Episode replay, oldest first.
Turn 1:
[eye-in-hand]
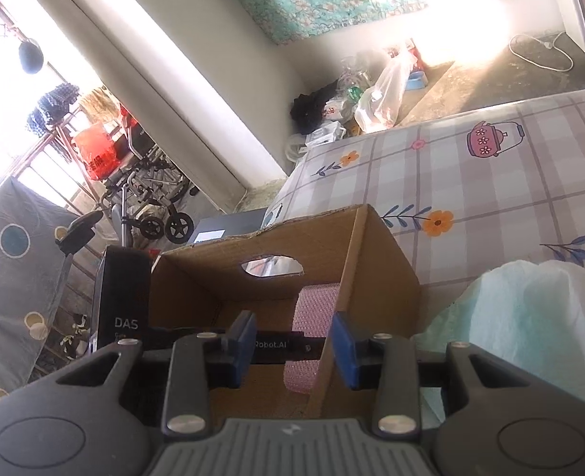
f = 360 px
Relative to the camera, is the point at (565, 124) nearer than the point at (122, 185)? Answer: yes
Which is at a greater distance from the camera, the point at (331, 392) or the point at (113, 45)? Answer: point at (113, 45)
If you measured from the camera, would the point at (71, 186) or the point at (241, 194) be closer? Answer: point at (241, 194)
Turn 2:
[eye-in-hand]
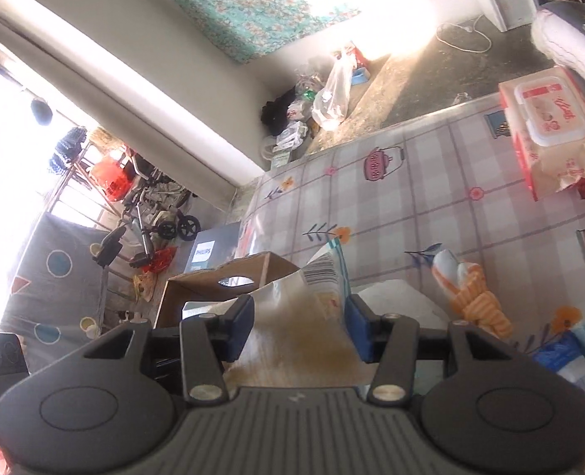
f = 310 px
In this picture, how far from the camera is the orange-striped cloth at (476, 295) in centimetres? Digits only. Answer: 27
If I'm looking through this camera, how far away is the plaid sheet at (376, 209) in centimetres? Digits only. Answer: 48
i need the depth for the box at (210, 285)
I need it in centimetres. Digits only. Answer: 53
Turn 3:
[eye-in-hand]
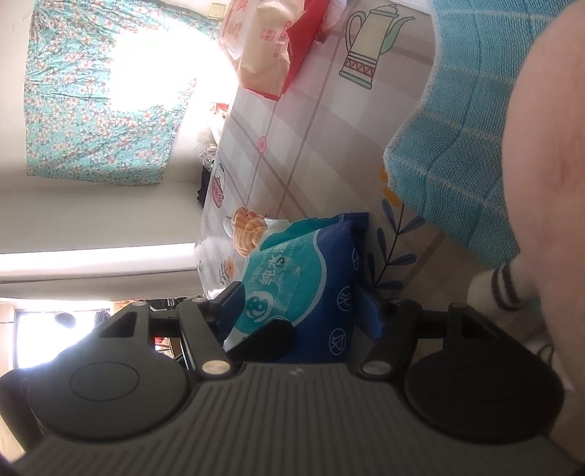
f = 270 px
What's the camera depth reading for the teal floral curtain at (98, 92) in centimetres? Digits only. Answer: 115
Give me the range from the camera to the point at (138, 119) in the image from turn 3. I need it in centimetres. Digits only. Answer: 139
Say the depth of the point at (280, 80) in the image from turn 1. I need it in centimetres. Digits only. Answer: 173
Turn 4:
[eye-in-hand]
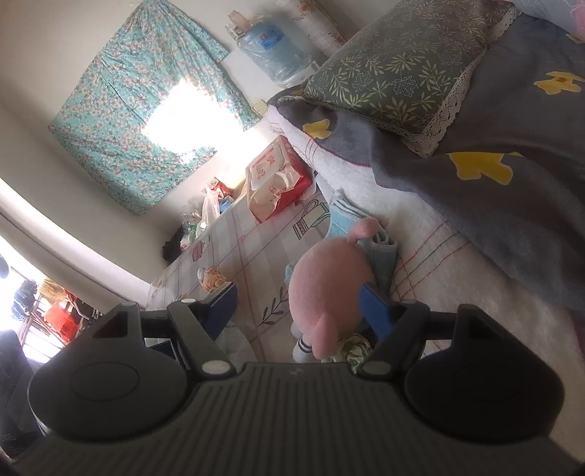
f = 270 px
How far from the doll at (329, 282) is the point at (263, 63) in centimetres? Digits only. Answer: 155
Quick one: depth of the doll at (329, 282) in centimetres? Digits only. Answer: 20
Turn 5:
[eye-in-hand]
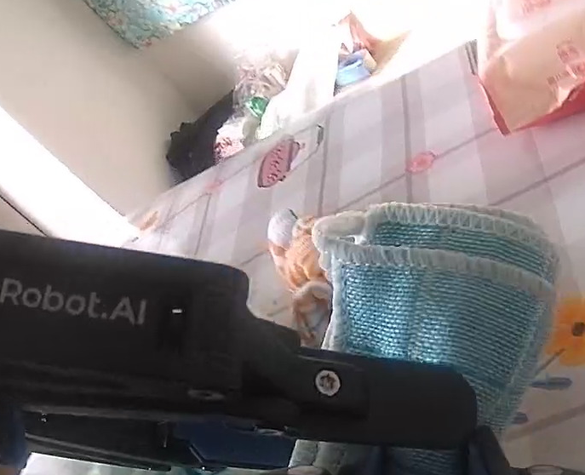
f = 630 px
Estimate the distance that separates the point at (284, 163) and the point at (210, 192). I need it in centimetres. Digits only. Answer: 12
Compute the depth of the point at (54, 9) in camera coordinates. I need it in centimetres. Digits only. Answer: 184
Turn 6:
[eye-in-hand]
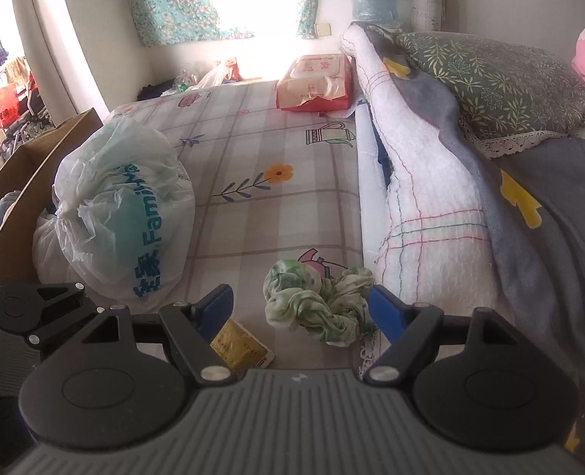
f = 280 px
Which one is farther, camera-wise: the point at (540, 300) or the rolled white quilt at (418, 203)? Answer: rolled white quilt at (418, 203)
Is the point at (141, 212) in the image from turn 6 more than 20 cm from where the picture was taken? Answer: yes
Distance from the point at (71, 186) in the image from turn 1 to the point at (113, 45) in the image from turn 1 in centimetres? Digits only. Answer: 130
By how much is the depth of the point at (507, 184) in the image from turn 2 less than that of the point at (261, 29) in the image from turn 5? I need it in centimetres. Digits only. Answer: 161
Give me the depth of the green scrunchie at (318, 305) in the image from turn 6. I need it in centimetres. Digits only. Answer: 17
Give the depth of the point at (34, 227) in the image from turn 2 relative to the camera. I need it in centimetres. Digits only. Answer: 188
